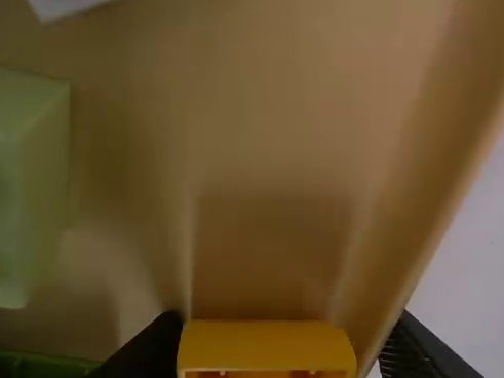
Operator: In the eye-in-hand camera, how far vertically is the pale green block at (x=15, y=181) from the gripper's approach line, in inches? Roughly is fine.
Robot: Up by 2 inches
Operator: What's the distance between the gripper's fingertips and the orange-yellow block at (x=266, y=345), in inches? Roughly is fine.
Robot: 1 inch
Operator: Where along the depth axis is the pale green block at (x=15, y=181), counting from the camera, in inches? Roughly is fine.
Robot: 2 inches
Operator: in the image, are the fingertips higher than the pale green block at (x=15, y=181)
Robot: No
